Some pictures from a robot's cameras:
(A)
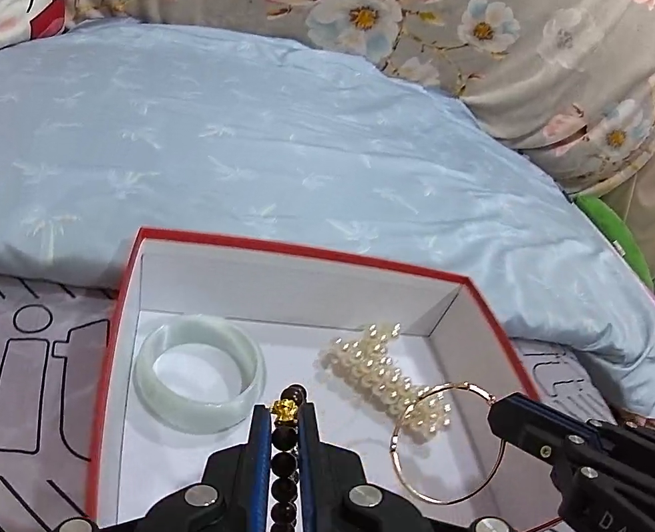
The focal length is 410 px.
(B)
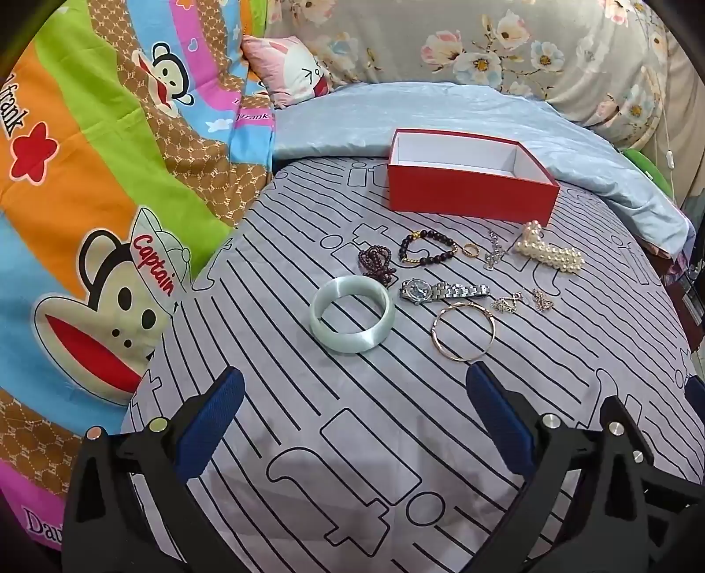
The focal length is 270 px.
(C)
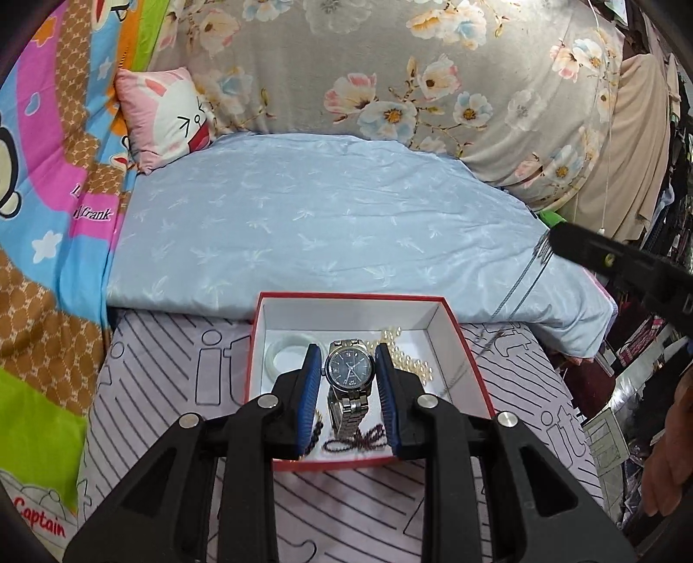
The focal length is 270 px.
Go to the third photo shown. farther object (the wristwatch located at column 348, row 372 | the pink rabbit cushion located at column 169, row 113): pink rabbit cushion
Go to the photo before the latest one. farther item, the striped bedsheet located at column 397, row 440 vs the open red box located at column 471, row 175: open red box
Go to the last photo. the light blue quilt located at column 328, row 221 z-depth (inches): 19.0
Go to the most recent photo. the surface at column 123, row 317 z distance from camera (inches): 11.0
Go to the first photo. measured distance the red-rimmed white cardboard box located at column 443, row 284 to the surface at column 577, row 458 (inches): 7.2
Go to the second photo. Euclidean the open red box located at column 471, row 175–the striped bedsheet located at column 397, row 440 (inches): 11.3
